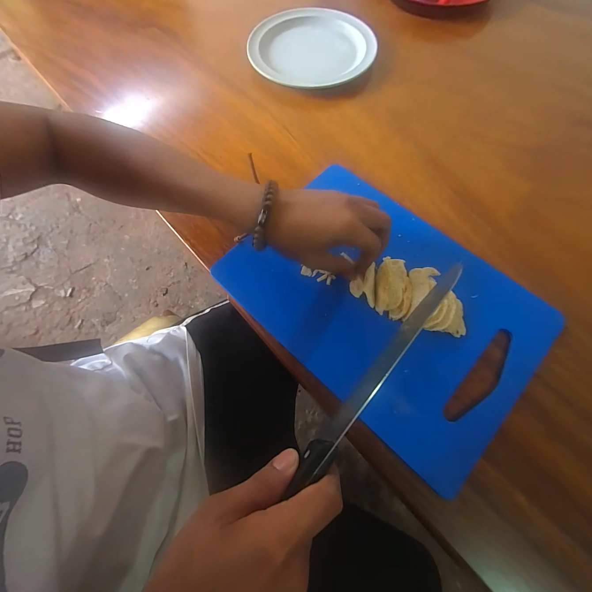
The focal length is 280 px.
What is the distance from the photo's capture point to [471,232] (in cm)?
36.1

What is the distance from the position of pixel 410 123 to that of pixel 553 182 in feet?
0.71

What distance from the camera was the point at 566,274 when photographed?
33.6 cm

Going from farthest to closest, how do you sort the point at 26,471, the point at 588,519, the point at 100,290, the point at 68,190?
the point at 68,190, the point at 100,290, the point at 588,519, the point at 26,471

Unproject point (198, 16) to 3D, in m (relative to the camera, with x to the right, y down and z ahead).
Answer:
(-0.193, -0.554, 0.549)

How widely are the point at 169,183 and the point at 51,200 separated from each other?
140.6 centimetres

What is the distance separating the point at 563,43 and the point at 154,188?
2.398 ft

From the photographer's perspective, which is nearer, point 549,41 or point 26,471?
point 26,471

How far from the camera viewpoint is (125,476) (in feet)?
0.91

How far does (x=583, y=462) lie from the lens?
0.26m

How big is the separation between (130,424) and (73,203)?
1.35m

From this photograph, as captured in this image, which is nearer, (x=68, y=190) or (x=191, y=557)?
(x=191, y=557)

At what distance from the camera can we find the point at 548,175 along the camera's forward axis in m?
0.39

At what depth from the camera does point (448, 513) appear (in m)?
0.25

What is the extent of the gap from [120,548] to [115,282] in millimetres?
1080

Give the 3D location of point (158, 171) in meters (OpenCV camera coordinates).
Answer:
(-0.138, -0.125, 0.278)

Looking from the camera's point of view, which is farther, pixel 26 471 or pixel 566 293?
pixel 566 293

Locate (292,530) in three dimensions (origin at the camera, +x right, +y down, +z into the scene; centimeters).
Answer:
(-0.2, 13.5, 16.0)

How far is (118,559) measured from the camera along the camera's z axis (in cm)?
25.4

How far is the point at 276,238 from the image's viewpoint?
26.3cm

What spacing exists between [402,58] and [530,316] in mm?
491

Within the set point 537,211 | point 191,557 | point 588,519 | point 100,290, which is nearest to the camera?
point 191,557

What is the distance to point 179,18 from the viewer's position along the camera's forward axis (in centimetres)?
54.9
